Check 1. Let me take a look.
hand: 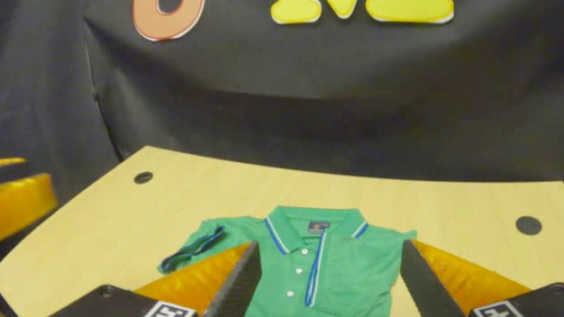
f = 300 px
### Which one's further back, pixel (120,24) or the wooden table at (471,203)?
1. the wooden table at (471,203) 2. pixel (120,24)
2.

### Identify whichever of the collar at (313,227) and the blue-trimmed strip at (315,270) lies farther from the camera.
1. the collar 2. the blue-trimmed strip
1.

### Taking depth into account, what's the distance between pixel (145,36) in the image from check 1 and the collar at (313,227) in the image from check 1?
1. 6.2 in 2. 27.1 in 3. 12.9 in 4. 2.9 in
2.

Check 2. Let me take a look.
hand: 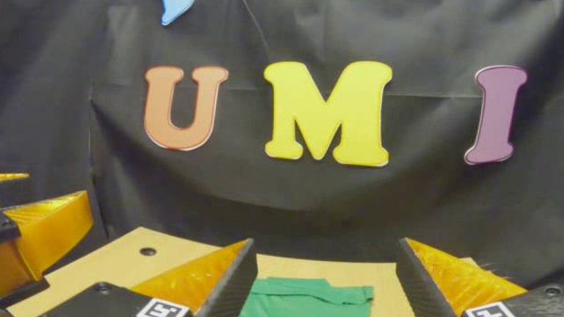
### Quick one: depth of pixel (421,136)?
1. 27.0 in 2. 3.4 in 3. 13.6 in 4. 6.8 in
1.

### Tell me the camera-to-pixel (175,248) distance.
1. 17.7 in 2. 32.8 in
2.

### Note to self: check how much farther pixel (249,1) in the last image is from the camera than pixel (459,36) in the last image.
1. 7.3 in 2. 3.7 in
1.

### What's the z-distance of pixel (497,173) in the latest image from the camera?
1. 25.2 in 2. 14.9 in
1.

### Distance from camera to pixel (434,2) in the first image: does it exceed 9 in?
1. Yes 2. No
1.

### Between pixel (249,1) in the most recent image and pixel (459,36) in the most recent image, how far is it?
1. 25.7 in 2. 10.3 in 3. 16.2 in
1.

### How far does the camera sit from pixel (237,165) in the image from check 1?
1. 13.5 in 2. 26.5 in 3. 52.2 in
2.

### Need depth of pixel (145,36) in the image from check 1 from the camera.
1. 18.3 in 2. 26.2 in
2.

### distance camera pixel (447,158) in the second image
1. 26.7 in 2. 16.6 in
1.

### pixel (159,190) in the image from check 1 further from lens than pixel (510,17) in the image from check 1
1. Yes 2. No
1.

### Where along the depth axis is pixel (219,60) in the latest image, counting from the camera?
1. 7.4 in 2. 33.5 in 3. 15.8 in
2.

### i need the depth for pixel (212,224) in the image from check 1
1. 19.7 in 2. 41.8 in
1.

